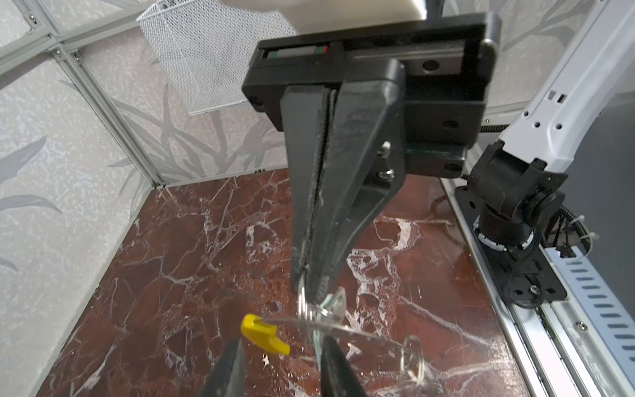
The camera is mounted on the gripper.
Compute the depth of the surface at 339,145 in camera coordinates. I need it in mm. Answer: About 107mm.
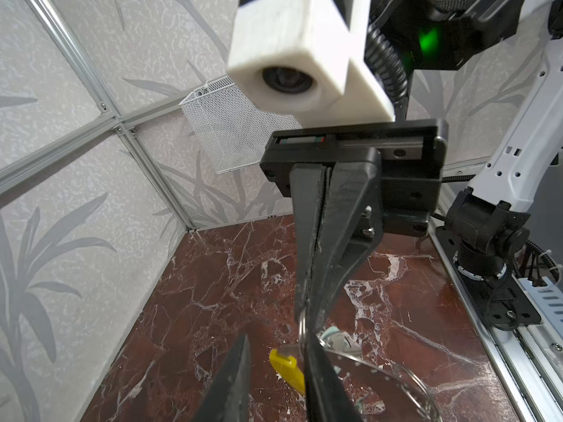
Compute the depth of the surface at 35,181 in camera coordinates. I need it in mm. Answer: About 475mm.
